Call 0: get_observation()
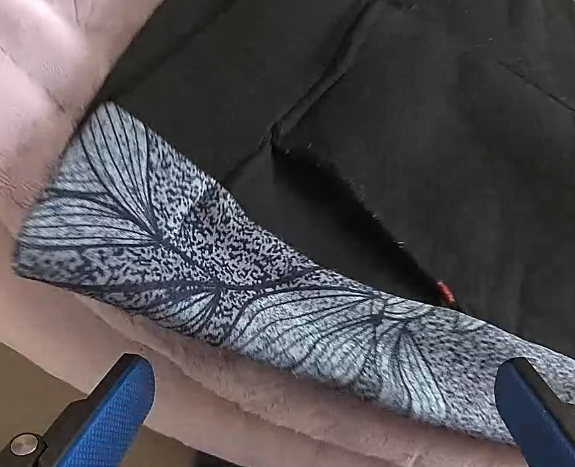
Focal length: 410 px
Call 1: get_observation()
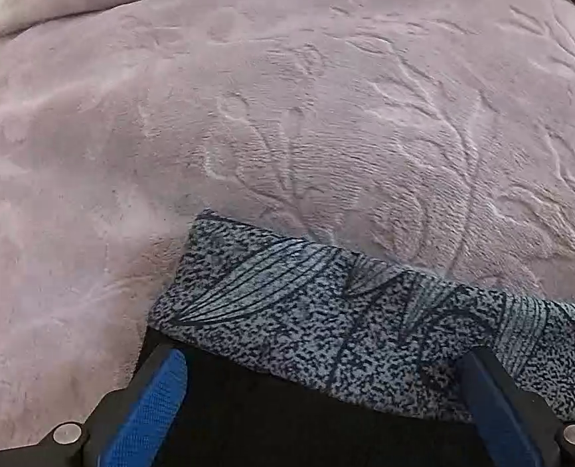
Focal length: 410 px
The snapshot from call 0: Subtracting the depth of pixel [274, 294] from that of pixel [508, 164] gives 51 millimetres.
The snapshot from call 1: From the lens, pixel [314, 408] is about 103 millimetres away.
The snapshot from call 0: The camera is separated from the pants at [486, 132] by 160 millimetres.
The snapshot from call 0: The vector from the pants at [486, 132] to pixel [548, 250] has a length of 59 millimetres.
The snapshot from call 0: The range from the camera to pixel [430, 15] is 162 millimetres.
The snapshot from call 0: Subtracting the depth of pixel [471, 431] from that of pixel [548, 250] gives 34 millimetres.
